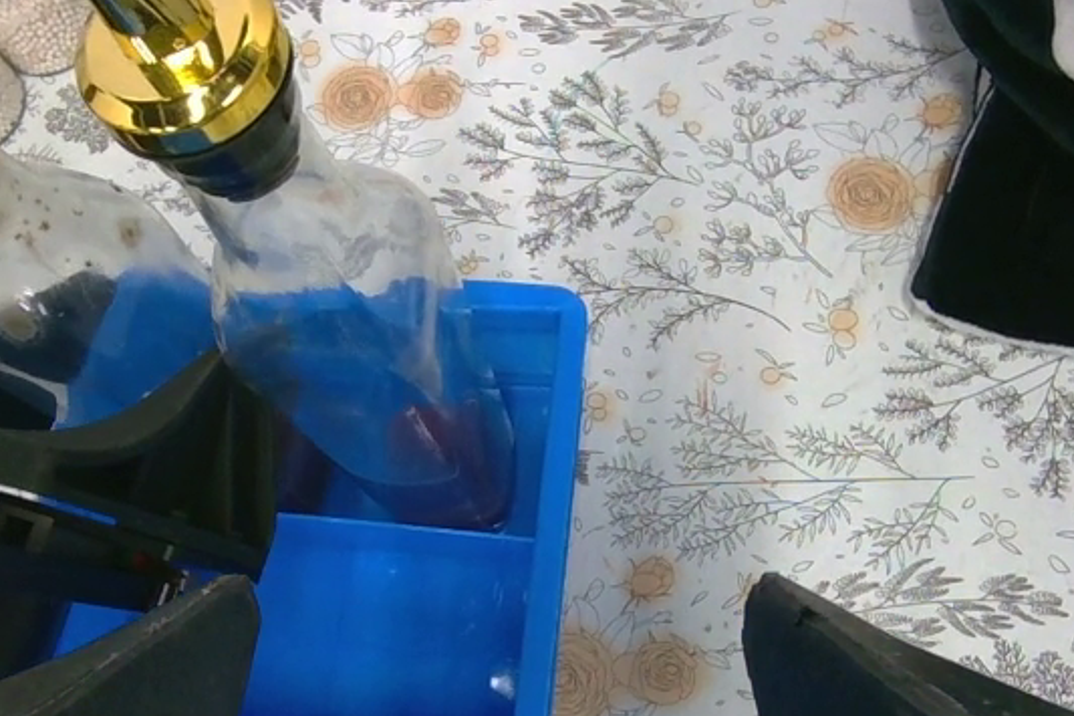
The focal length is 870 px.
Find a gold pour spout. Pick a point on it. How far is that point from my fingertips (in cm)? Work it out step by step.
Where the fingertips would meet: pixel (495, 593), depth ≈ 14.9 cm
Gold pour spout: pixel (186, 51), depth ≈ 13.8 cm
Forward = object depth − fingertip depth = 13.8 − 14.9 = -1.1 cm
Right of the fingertips ≈ -4.9 cm
Down from the fingertips ≈ -8.8 cm
Distance = √(forward² + right² + down²) = √((-1.1)² + (-4.9)² + (-8.8)²) = 10.1 cm
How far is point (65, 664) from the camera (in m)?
0.10
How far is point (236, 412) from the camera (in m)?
0.26
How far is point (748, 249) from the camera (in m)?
0.41
